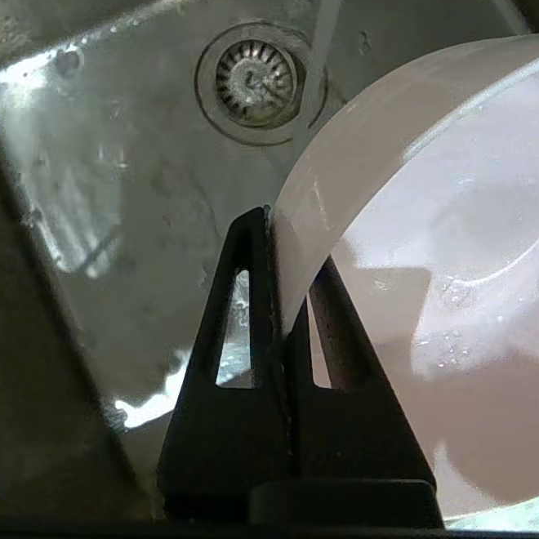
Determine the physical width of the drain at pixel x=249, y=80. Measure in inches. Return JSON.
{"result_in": 3.8}
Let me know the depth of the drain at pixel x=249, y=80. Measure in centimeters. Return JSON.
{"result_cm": 48.3}
